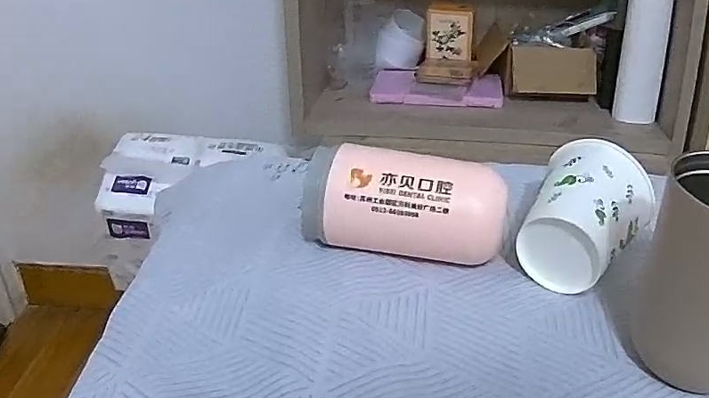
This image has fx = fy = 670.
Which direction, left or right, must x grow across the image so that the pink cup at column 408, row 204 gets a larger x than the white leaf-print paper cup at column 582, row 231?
left

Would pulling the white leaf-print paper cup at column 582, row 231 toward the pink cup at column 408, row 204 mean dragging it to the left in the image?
yes

